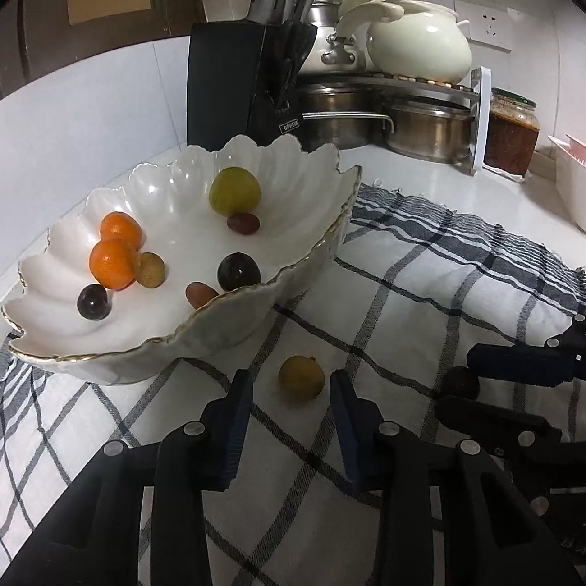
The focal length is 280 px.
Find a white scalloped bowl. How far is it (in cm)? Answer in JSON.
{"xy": [149, 328], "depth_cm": 17.2}
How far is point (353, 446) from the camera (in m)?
0.073
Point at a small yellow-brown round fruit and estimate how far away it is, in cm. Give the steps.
Location: (299, 373)
Opposite edges: (298, 399), (304, 356)
Span in pixels = √((304 − 298)² + (399 − 356)²) = 43 px
True span ≈ 2.1 cm
Depth = focal length × true span / span in pixels = 280 × 2.1 / 43 = 13.7 cm
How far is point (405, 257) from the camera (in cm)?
19.8
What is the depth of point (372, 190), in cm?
27.3
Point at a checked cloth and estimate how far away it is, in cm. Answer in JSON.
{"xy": [423, 281], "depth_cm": 17.9}
